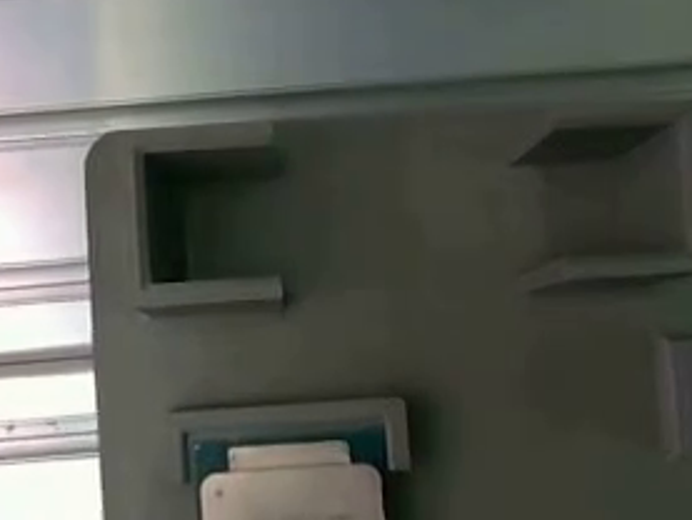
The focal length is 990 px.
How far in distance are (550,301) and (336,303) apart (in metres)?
0.054

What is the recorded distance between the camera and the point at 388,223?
250 millimetres

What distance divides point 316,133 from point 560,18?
0.073 m

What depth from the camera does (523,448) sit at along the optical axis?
0.248 meters

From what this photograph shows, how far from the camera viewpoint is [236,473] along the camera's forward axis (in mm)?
229

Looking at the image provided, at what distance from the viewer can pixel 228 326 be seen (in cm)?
24.5

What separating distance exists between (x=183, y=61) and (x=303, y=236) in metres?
0.056

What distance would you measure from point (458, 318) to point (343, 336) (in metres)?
0.029

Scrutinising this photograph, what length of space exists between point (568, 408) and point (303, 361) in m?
0.068

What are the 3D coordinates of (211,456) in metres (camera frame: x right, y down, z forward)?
(-0.032, 0.046, 0.231)

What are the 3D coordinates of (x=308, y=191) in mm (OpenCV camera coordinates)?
(-10, -17, 250)

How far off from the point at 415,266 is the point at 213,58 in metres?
0.075

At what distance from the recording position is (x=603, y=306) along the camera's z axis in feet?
0.829

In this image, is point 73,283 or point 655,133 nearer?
point 655,133

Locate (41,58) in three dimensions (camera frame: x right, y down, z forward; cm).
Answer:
(-7.9, -5.2, 25.5)

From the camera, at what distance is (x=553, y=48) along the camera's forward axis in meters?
0.265

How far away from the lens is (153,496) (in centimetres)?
24.0

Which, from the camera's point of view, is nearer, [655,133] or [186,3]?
[655,133]

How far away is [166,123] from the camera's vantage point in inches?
10.09

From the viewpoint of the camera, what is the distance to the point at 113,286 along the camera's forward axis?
244mm
